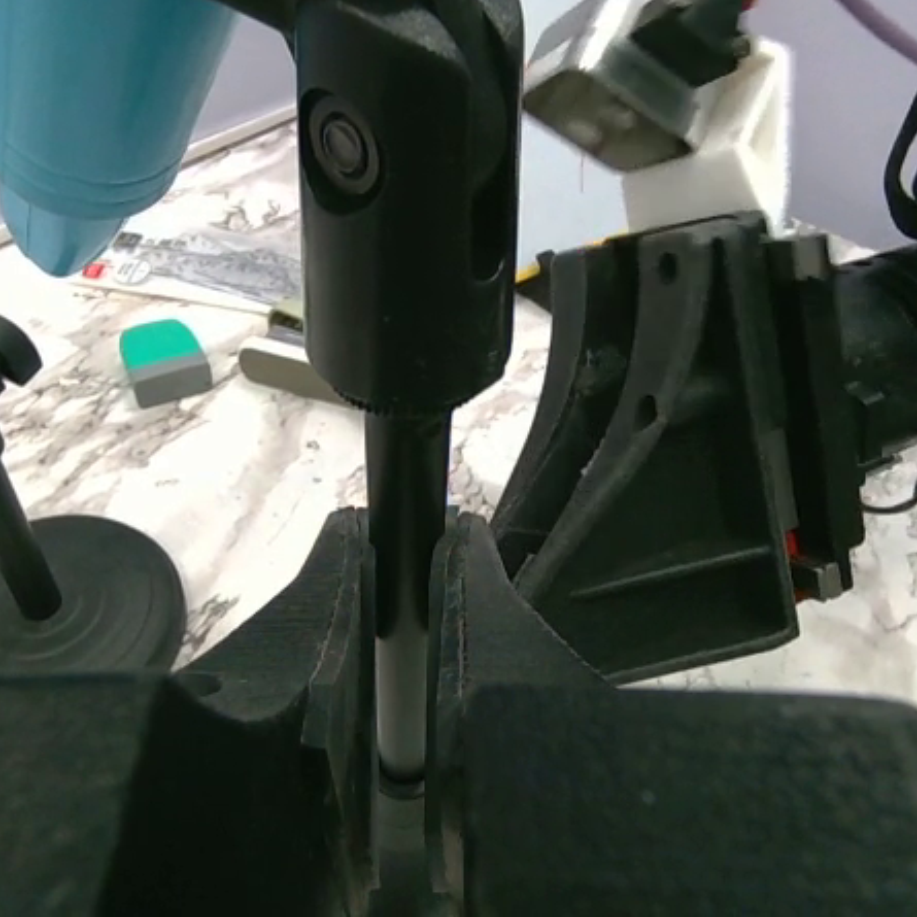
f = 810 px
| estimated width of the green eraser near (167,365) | 4cm. |
